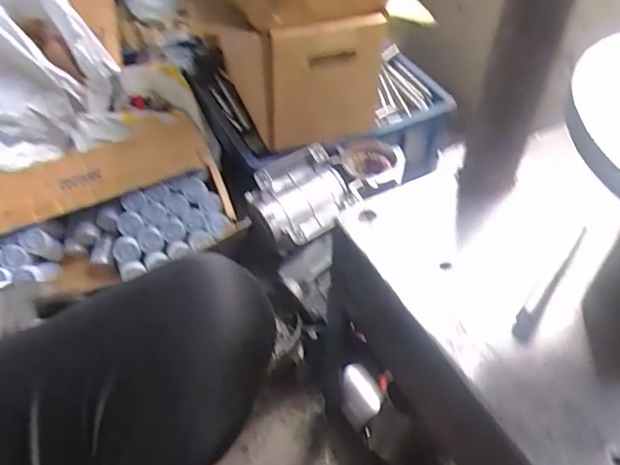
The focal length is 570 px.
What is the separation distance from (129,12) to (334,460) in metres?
1.378

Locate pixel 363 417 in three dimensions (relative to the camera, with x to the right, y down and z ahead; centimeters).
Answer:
(7.7, 26.6, 81.4)

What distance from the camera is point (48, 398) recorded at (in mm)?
477

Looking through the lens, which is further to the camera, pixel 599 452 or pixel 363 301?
pixel 363 301

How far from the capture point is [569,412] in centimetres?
45.4

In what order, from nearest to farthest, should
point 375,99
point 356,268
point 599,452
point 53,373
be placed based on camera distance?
point 599,452, point 53,373, point 356,268, point 375,99

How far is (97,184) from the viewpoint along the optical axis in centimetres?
87.0

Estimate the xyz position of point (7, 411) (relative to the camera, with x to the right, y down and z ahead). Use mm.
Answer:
(-241, 144, 476)

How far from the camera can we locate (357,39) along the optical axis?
82.9 centimetres

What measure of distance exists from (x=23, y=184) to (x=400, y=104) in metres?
0.622

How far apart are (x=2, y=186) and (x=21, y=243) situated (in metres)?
0.098

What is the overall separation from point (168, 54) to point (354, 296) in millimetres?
705

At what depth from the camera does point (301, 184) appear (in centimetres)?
91.4

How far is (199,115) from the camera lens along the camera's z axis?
1.071m

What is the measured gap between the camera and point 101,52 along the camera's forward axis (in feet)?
3.481

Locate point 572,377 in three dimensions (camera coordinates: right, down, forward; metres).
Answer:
(0.226, 0.125, 0.473)

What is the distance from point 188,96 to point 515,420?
32.98 inches

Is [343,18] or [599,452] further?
[343,18]

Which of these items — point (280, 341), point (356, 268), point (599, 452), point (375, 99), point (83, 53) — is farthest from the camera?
point (83, 53)

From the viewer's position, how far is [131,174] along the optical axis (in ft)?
2.873

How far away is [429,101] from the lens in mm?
1034

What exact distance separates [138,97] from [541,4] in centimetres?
82.4

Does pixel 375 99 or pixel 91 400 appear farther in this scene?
pixel 375 99
